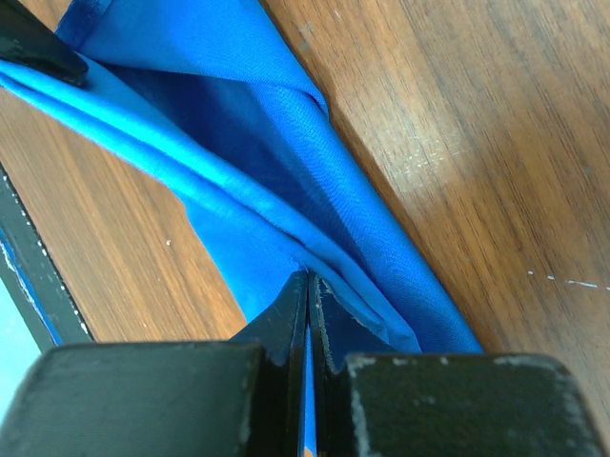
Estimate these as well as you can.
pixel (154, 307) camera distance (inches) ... 9.2
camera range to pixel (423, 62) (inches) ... 4.3
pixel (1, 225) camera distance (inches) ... 12.5
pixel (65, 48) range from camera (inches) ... 4.6
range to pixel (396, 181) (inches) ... 4.9
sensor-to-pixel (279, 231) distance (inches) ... 5.2
